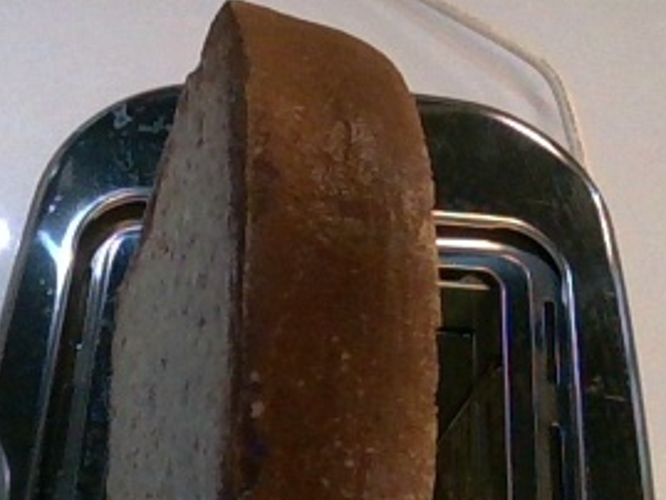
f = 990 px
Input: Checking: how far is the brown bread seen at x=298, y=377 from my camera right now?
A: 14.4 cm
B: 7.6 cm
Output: B
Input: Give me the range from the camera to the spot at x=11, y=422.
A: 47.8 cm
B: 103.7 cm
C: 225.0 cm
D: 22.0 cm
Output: D
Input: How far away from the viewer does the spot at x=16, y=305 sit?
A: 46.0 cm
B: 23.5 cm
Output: B
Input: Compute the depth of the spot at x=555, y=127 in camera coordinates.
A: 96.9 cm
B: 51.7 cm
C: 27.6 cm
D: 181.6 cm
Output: B
